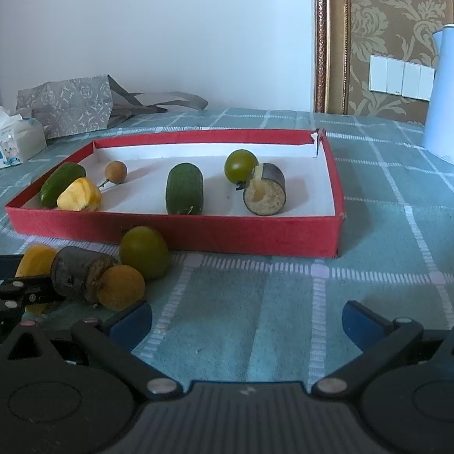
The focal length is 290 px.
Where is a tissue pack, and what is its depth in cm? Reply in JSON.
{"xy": [10, 141], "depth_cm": 40.4}
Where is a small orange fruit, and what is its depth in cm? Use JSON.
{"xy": [122, 287], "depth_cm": 15.7}
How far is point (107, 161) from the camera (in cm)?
37.0
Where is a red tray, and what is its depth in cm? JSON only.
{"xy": [177, 234], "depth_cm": 20.1}
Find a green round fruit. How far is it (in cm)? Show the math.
Pixel: (143, 250)
Edge pixels: (123, 235), (168, 268)
Size in the image = sqrt((168 - 123)**2 + (268 - 235)**2) = 56 px
Real size ~ 3.7 cm
Distance from the camera = focal length * real size / size in the image = 290 * 3.7 / 56 = 19.2 cm
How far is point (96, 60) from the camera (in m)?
0.714
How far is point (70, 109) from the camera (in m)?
0.502
